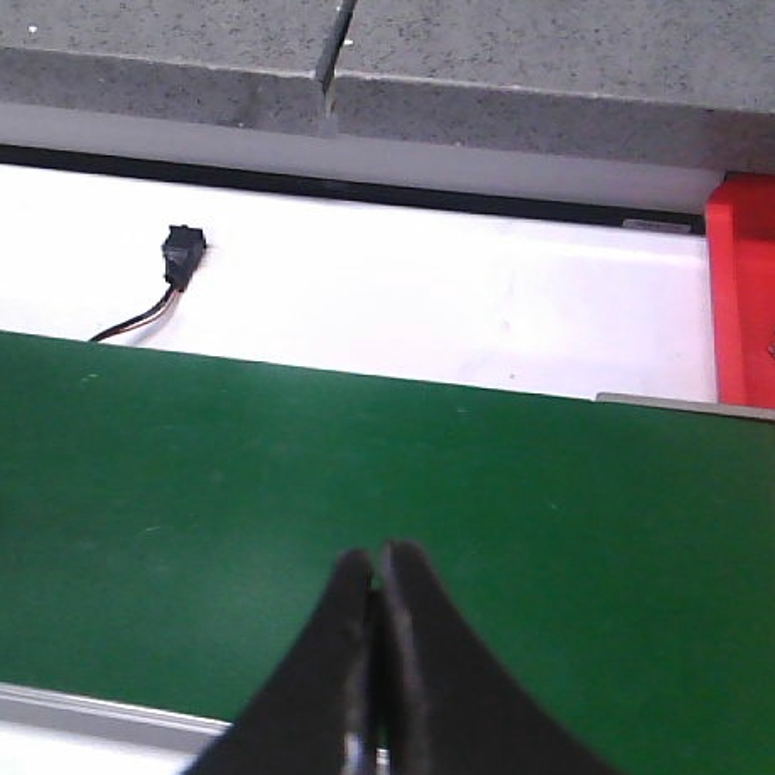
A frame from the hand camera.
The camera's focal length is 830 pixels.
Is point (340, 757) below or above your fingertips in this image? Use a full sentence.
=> Point (340, 757) appears below the fingertips in the image.
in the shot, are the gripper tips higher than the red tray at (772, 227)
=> No.
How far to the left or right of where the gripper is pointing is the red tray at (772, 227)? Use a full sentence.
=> Measured left/right from the fingertips, the red tray sits 21.9cm right.
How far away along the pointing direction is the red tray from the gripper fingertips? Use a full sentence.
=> The forward offset of the red tray from the gripper's fingertips along the approach axis is 37.5cm.
